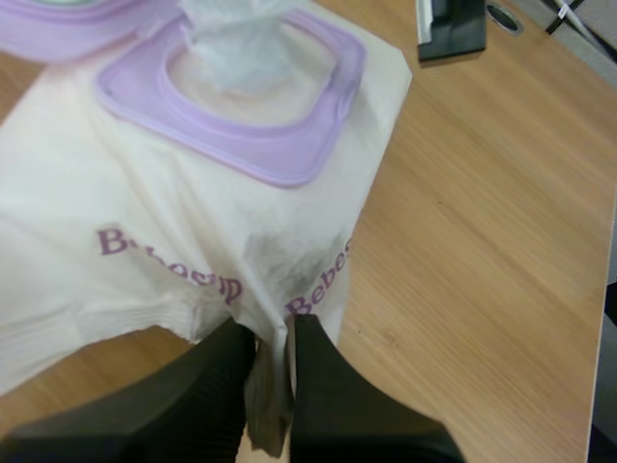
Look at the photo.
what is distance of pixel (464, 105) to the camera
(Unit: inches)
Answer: Roughly 13.9 in.
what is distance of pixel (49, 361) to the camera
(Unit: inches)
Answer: Roughly 5.1 in.
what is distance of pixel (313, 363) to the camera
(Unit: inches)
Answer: Roughly 3.3 in.
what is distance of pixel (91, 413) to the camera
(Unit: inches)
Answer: Roughly 2.3 in.
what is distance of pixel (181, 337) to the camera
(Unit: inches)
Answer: Roughly 5.5 in.
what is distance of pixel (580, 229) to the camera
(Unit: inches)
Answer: Roughly 12.8 in.
